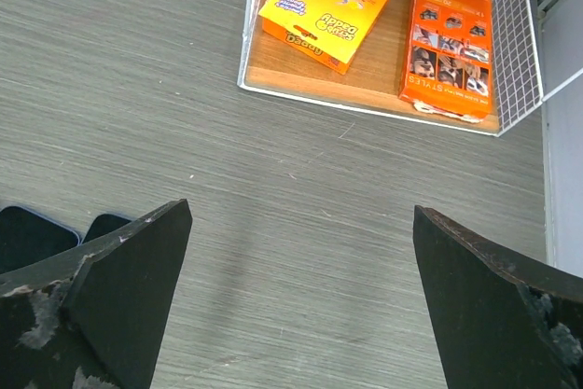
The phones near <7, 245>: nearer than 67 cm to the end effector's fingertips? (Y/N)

Y.

